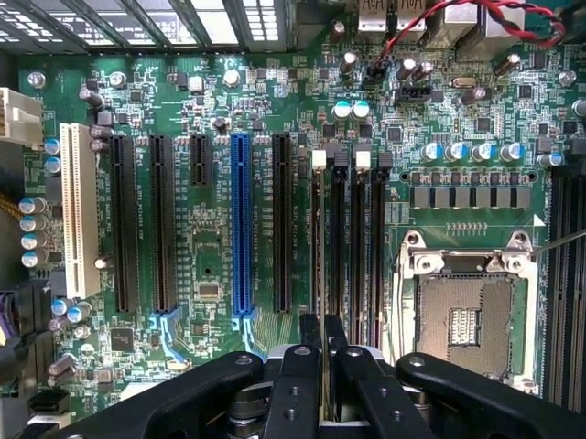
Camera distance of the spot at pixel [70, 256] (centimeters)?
From the lens, the spot at pixel [70, 256] is about 17.5 cm away.

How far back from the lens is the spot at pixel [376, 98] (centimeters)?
In camera coordinates, the spot at pixel [376, 98] has a depth of 18.4 cm.

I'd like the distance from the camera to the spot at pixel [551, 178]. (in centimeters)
The spot at pixel [551, 178] sits 18.5 cm from the camera.

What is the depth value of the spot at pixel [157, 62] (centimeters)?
Along the camera's viewing axis, the spot at pixel [157, 62] is 18.3 cm out.

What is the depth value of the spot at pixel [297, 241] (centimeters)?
In this image, the depth of the spot at pixel [297, 241] is roughly 18.8 cm.

